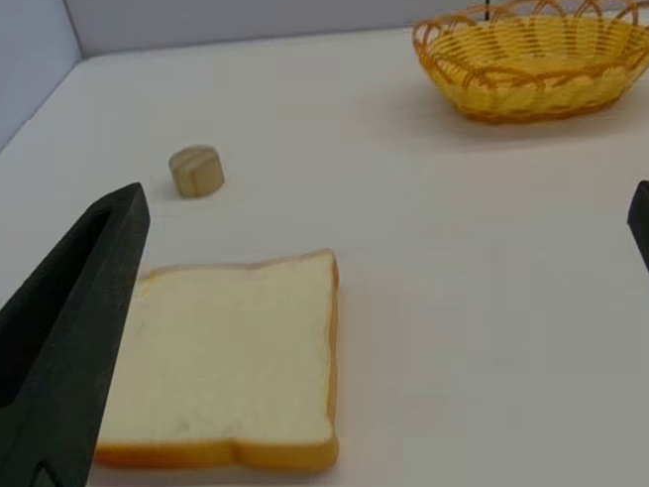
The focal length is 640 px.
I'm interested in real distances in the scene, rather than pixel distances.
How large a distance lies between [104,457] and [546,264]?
0.227m

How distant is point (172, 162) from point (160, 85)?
18.2 centimetres

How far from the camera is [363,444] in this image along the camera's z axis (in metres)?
0.259

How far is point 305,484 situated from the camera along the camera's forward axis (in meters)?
0.249

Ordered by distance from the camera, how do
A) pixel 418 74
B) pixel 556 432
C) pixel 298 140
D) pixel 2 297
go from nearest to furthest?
pixel 556 432, pixel 2 297, pixel 298 140, pixel 418 74

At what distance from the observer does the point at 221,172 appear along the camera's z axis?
1.387 feet

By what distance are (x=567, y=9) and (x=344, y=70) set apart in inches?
7.32

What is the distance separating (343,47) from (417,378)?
39.0cm

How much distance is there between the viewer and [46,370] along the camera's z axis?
78 millimetres

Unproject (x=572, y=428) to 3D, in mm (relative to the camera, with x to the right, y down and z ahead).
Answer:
(99, 74, 253)

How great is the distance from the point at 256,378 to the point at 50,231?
0.212m

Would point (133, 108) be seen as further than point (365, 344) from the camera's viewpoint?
Yes

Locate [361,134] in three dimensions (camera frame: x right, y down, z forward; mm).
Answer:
(27, -78, 456)

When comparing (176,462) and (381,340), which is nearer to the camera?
(176,462)

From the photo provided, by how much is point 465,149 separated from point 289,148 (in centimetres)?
12.3

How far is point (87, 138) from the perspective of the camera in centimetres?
50.3

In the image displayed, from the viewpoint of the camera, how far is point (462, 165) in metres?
0.411

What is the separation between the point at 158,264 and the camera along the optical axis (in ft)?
1.205

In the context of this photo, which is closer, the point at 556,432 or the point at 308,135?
the point at 556,432

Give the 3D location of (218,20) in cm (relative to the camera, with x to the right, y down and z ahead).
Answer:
(-10.2, -21.5, 61.5)

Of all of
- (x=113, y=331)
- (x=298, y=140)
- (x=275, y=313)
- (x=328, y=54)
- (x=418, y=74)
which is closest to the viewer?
(x=113, y=331)

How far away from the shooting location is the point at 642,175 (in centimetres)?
37.9

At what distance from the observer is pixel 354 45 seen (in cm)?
58.9
